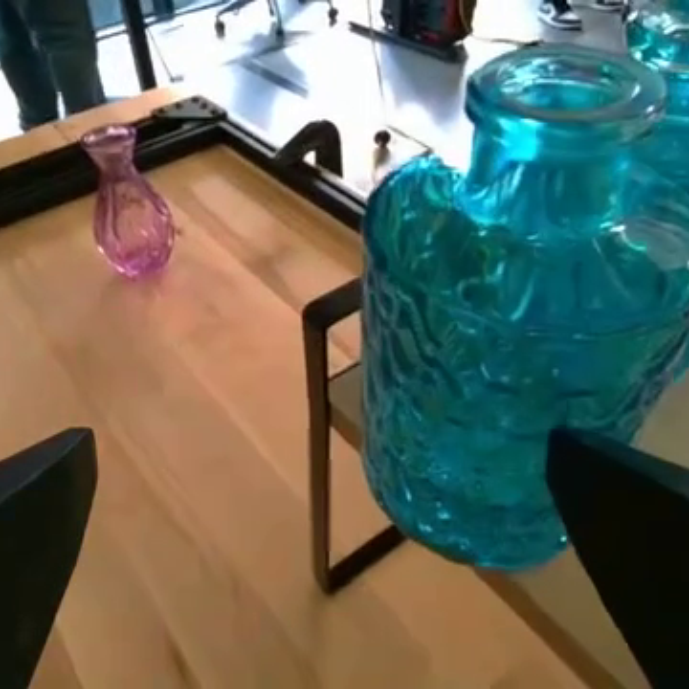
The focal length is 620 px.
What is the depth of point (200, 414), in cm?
38.5
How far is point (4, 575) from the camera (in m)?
0.076
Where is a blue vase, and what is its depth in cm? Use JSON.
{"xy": [538, 274], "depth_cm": 10.0}
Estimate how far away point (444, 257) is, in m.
0.106
